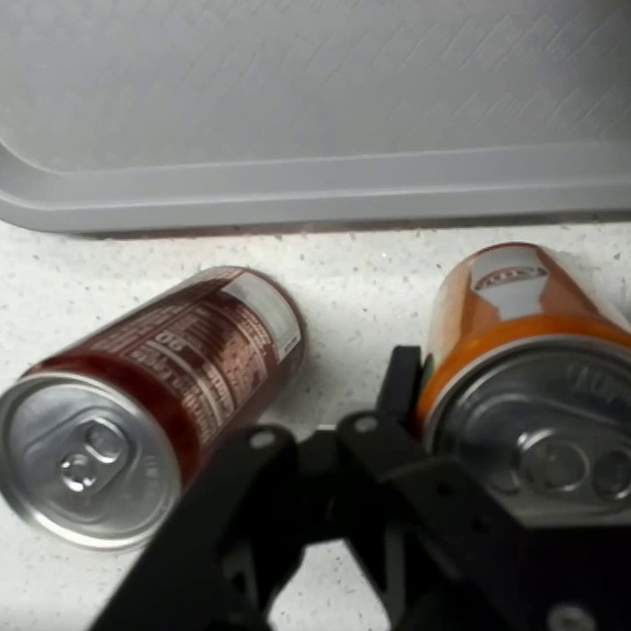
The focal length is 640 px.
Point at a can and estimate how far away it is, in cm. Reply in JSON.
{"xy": [116, 413], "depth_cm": 16.0}
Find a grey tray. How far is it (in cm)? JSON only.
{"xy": [109, 115], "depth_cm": 24.0}
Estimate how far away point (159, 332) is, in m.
0.184
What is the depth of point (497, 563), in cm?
7.8
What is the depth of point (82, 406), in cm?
16.0
